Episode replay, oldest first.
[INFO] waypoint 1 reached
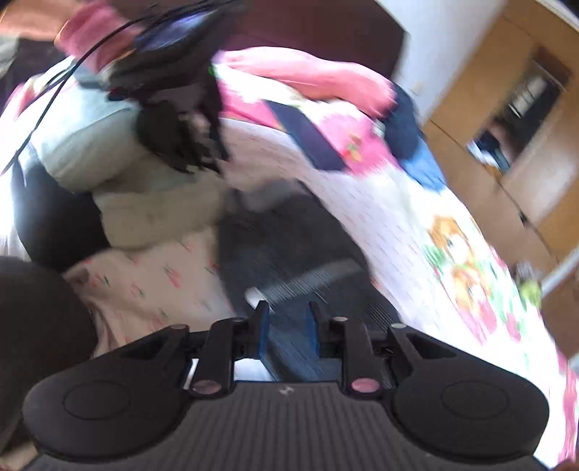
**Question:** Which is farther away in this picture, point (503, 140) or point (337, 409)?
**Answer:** point (503, 140)

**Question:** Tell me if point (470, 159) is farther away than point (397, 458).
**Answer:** yes

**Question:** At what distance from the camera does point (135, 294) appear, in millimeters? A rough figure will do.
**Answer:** 199 mm

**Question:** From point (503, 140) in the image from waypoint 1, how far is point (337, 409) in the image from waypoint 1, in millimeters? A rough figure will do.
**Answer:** 2747 mm

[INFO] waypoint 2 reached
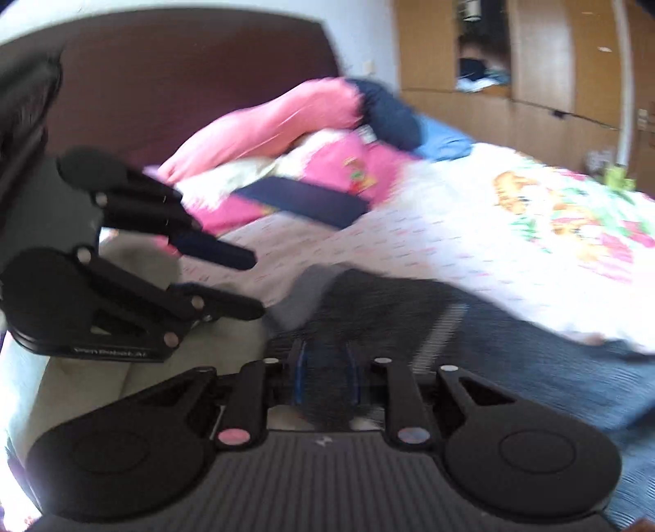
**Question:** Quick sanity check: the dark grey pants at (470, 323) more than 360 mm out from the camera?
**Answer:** no

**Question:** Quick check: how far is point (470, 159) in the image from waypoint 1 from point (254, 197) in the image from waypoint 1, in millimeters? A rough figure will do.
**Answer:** 2085 mm

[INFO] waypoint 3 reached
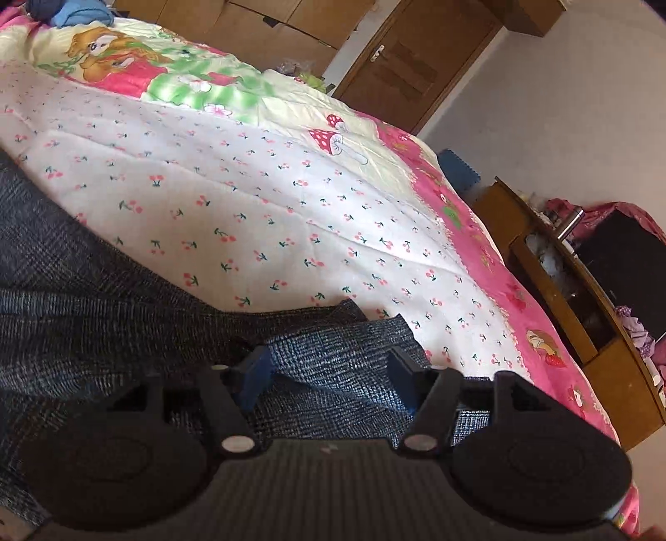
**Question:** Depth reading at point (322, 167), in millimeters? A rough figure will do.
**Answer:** 394 mm

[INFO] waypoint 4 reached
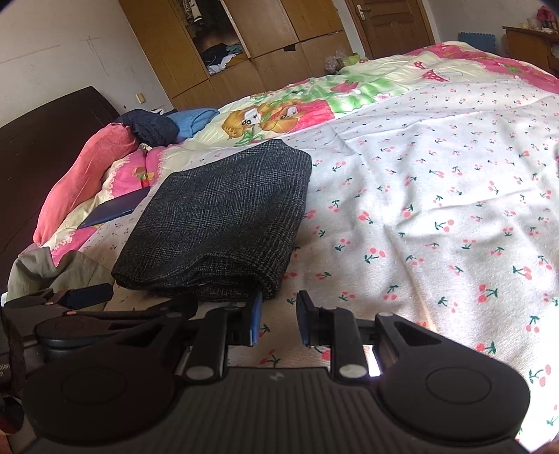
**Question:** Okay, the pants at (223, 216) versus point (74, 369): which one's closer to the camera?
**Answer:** point (74, 369)

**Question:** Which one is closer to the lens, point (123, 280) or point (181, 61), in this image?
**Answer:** point (123, 280)

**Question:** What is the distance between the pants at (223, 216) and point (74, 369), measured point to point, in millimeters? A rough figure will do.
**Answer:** 237 mm

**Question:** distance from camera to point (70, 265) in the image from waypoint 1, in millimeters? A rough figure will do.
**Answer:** 187 mm

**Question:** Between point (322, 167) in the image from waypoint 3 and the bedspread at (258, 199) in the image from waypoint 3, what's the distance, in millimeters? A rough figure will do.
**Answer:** 145 mm

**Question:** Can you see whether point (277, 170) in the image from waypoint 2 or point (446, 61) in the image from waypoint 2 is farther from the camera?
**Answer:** point (446, 61) in the image from waypoint 2

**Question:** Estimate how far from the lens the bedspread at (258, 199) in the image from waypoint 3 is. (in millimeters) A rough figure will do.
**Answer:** 285 mm

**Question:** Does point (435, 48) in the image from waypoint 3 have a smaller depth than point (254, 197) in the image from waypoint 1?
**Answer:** no

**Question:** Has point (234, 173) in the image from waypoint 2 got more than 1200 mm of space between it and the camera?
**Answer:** no

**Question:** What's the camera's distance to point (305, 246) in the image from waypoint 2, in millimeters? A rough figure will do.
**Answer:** 400 mm

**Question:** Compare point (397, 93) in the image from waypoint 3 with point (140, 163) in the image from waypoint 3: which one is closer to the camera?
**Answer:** point (140, 163) in the image from waypoint 3

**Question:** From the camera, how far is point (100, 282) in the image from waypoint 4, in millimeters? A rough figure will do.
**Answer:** 312 mm

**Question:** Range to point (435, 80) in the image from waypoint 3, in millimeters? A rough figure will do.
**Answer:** 2233 mm

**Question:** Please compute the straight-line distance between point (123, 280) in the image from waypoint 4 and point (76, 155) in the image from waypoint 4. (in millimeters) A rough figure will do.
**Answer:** 1050 mm

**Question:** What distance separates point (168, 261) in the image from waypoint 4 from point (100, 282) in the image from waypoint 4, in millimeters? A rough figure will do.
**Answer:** 160 mm

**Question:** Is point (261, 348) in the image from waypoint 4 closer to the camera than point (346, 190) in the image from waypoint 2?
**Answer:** yes

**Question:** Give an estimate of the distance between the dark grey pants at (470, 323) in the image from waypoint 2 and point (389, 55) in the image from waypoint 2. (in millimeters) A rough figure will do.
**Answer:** 2150 mm

